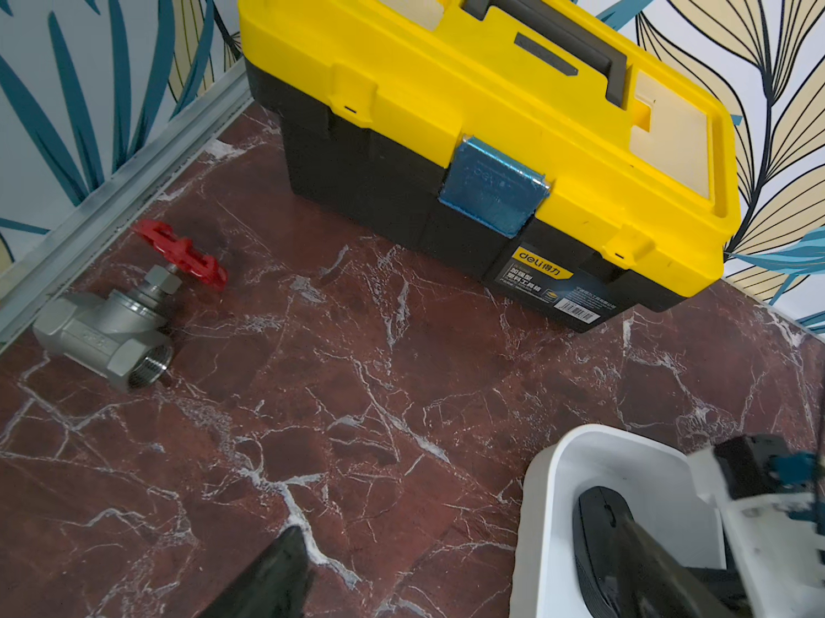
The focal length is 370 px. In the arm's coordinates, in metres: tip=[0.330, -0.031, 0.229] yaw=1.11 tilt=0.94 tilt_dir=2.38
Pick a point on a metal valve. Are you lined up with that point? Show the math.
Metal valve: at (109, 332)
Going straight down, the gripper lands at: (355, 515)
Offset right in the picture ≈ -0.168 m
Offset up in the picture ≈ 0.103 m
Picture right, in the arm's axes = (cos(yaw), sin(yaw)) = (cos(1.11), sin(1.11)) = (0.445, 0.896)
Picture up, in the arm's axes = (-sin(yaw), cos(yaw)) = (-0.896, 0.445)
Move = offset right × picture right + offset up × picture up = -0.168 × (0.445, 0.896) + 0.103 × (-0.896, 0.445) = (-0.167, -0.105) m
New position = tip + move = (0.330, -0.031) + (-0.167, -0.105) = (0.163, -0.136) m
Length of the move = √((-0.167)² + (-0.105)²) = 0.197 m
Lined up (within 0.02 m)? 0.197 ≥ 0.02, so no
